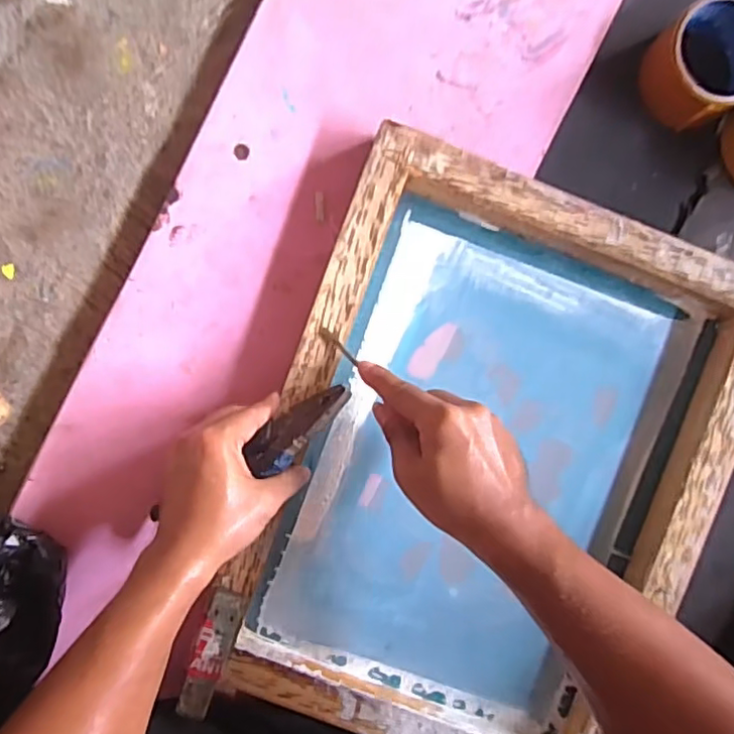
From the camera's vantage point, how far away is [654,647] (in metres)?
0.358

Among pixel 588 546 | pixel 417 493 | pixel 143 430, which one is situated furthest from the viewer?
pixel 588 546

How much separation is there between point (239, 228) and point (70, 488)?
10.33 inches

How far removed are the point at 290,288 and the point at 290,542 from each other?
8.70 inches

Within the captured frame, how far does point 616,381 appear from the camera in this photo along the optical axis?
575mm

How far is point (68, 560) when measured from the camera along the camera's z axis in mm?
481

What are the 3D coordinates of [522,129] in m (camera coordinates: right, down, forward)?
(0.129, -0.198, 0.576)

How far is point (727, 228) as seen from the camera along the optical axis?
23.53 inches

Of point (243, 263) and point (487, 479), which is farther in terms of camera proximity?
point (243, 263)

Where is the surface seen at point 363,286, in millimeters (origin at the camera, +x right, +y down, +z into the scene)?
(-5, -63, 519)

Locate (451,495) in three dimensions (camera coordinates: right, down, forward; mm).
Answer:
(55, 87, 417)

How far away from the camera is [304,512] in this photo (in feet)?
1.736

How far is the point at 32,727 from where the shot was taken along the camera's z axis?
33.1 centimetres

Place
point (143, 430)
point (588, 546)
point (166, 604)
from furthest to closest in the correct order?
point (588, 546), point (143, 430), point (166, 604)

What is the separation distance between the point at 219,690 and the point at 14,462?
0.265m

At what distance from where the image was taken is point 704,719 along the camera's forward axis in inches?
13.13

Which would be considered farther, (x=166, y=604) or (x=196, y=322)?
(x=196, y=322)

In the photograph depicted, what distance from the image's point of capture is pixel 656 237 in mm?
550

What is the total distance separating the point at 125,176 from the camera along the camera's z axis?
53.8 cm

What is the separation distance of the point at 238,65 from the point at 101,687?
491 millimetres

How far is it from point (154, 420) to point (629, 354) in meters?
0.416

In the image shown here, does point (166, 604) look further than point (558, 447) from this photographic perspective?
No

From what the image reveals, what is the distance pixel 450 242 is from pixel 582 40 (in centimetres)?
20.0
